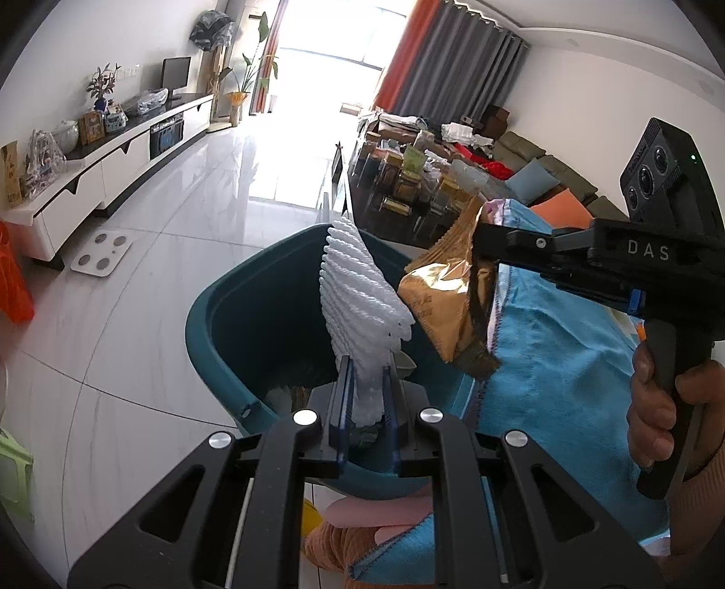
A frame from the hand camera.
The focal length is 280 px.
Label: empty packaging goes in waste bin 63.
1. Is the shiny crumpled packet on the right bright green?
No, the shiny packet is gold or copper coloured.
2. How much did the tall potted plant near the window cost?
I can't tell the plant's price from a photo.
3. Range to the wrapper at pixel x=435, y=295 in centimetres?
roughly 13.0 centimetres
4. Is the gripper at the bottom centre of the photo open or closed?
It looks partly open, with a gap between its two black fingers.
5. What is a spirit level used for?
It is used to check whether a surface is level or upright.
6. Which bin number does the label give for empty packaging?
Waste bin 63.
